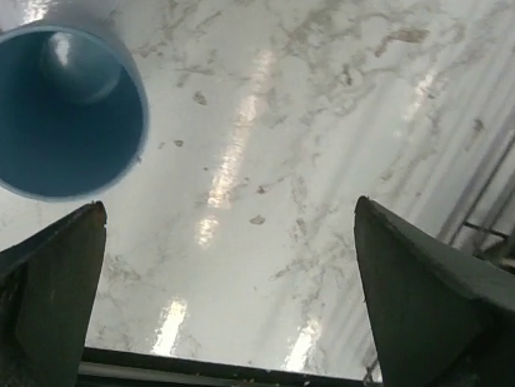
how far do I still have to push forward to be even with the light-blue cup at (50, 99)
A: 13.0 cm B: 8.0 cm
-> A
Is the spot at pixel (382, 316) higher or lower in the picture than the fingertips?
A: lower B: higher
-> A
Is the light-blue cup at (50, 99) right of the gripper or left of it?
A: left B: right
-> A
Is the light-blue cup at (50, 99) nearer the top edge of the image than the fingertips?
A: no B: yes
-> B
